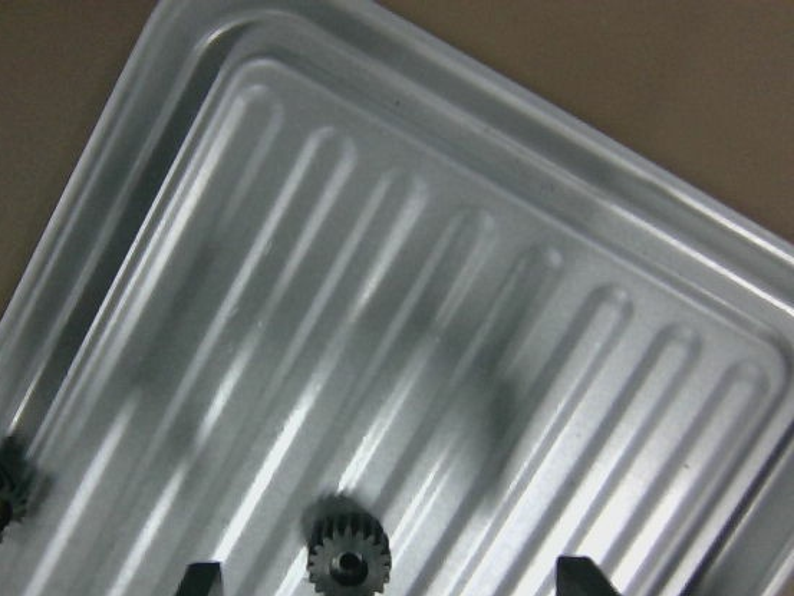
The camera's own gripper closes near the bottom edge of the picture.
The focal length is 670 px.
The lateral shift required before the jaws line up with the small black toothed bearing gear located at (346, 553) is 0.9 cm to the left.
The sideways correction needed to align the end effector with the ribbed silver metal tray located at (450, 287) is 1.7 cm to the right.
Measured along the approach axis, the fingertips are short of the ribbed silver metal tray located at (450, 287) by 1.8 cm.
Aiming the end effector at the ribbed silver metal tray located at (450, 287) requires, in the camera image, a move up.
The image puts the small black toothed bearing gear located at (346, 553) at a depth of 17.2 cm.
